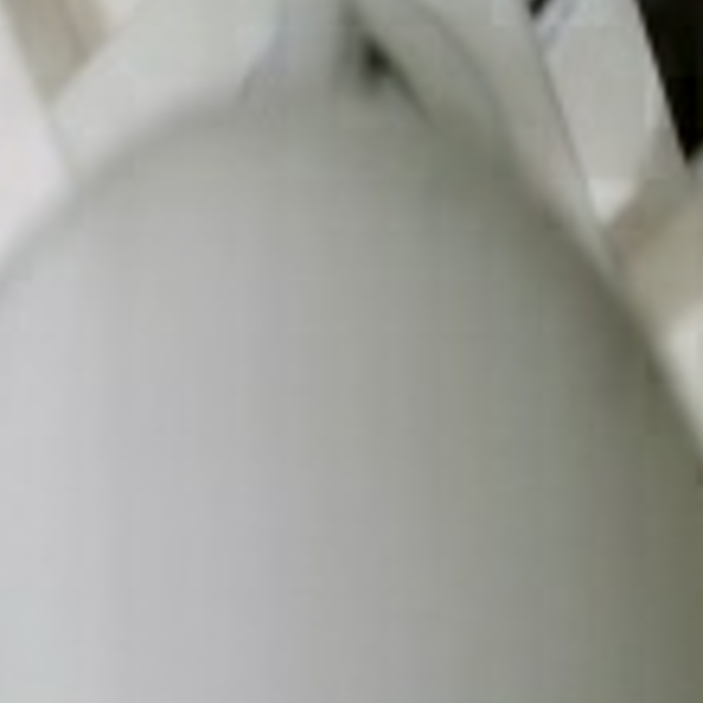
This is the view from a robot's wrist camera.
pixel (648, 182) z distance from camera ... 0.180 meters
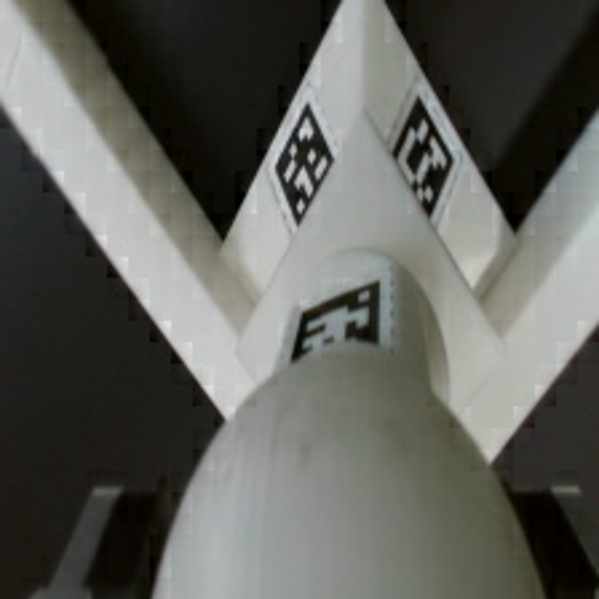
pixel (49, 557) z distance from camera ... 0.245 meters
